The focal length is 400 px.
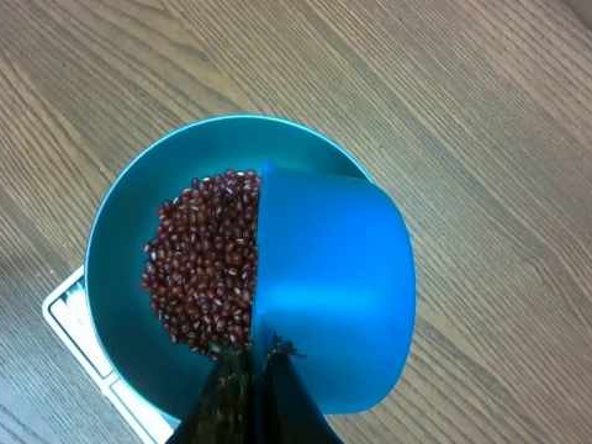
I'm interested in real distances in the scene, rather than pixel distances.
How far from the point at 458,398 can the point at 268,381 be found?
0.29 metres

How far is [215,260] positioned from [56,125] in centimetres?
17.8

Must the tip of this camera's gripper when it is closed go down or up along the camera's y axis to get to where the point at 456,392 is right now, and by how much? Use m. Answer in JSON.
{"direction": "down", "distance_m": 0.098}

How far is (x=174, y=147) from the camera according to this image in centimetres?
22.0

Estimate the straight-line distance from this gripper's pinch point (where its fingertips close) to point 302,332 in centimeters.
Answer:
1.2

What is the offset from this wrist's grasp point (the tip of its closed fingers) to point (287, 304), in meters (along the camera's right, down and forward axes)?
(0.006, -0.015, 0.000)

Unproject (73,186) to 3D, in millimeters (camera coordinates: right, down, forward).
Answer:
(-175, -28, 301)

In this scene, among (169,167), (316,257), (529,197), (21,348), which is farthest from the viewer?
(529,197)

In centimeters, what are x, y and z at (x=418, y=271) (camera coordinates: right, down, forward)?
(9.5, 3.9, 32.1)

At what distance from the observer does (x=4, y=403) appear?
11.26 inches

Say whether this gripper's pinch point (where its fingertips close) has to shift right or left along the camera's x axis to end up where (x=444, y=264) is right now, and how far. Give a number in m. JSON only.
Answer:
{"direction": "right", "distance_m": 0.124}

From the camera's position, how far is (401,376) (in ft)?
1.03

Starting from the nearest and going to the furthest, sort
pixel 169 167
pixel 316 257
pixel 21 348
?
pixel 316 257
pixel 169 167
pixel 21 348

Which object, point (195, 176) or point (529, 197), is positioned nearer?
point (195, 176)

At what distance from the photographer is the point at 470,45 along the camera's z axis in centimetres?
33.8

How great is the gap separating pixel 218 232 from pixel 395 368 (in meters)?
0.17

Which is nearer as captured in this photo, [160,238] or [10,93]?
[160,238]

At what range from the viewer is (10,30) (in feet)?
0.99

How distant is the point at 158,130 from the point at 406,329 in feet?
0.88

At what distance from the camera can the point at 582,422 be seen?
1.068 feet

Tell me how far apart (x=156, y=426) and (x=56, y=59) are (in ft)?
0.97

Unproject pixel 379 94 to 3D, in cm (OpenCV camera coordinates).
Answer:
(6.7, -10.3, 32.8)

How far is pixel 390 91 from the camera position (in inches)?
12.96

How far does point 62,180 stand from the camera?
300 millimetres

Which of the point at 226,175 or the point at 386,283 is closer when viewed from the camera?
the point at 386,283

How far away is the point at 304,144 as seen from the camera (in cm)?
22.9

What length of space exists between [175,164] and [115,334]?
103 millimetres
